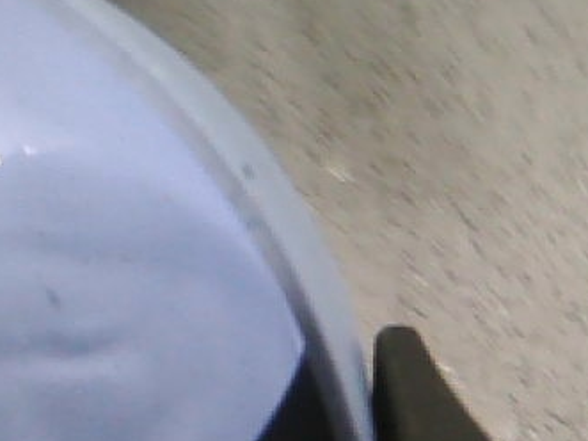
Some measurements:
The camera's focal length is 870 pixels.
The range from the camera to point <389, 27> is 10.9 inches.
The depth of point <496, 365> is 10.1 inches.
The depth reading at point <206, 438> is 6.3 inches.
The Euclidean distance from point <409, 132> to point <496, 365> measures 3.0 inches.
